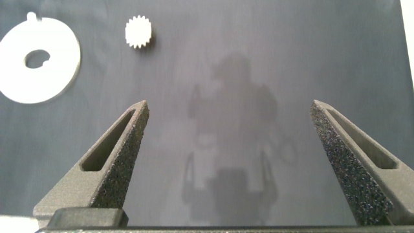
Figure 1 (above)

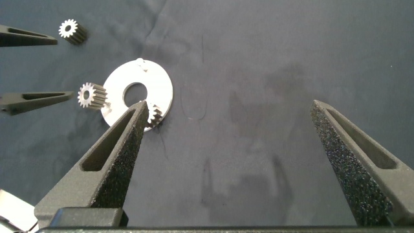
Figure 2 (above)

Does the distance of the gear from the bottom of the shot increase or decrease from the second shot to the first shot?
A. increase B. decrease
A
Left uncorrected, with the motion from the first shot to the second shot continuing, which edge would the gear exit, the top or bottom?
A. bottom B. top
A
